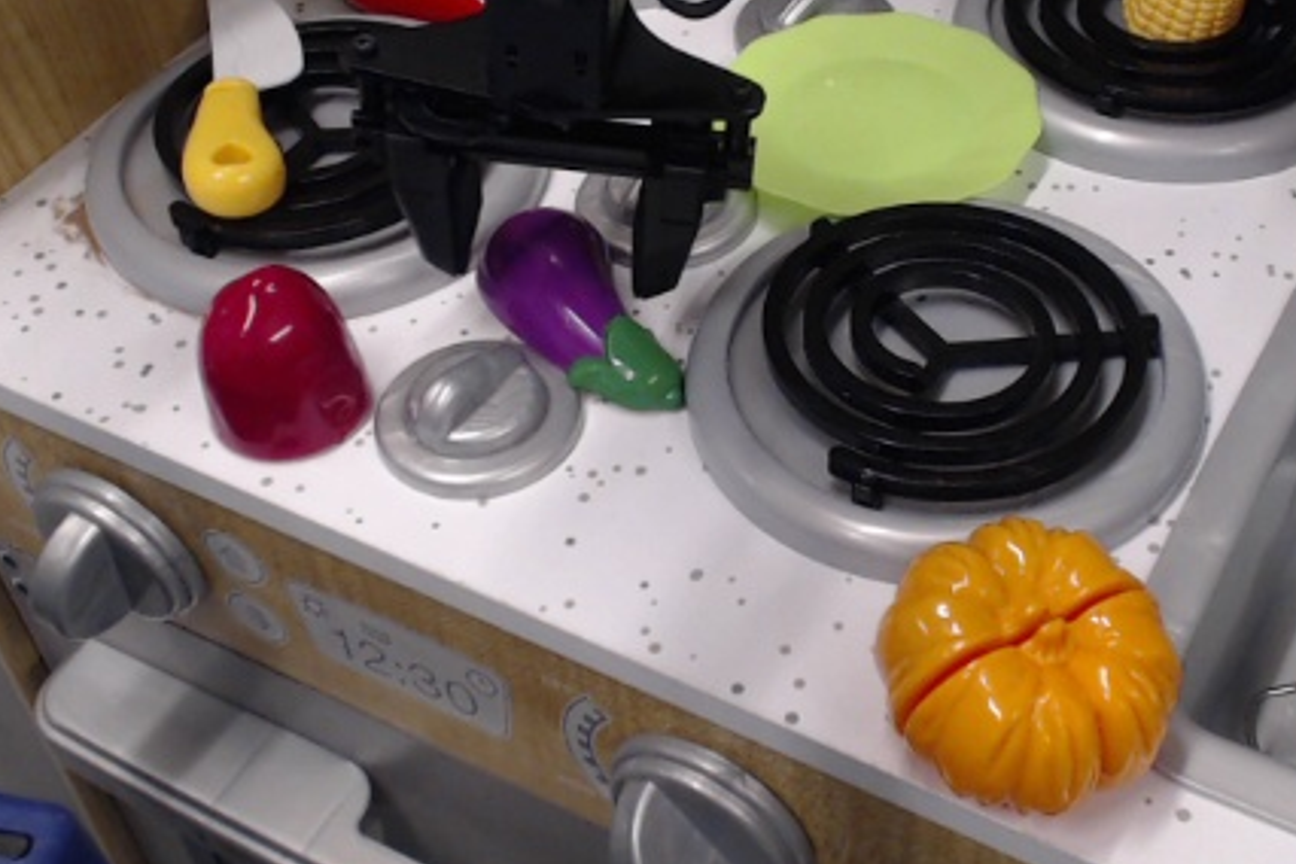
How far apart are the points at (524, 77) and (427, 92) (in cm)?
3.5
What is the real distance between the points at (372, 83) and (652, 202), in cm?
7.5
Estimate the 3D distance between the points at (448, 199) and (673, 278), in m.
0.062
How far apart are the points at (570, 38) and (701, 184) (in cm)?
5.3
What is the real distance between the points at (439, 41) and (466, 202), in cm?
5.3
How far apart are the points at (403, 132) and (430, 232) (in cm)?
3.3
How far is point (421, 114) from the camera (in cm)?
46.1
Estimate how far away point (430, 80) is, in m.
0.449
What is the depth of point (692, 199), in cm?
46.3
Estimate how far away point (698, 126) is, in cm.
46.3
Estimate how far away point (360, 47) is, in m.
0.454
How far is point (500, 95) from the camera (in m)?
0.446
